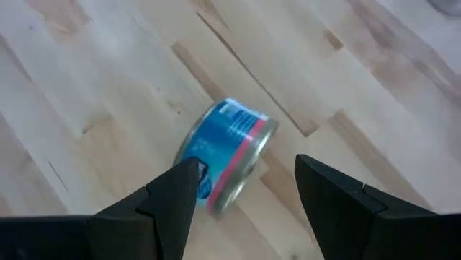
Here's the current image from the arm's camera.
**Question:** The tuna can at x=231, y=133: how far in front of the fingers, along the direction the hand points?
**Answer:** Measured along the approach axis, the fingertips are short of the tuna can at x=231, y=133 by 1.6 in.

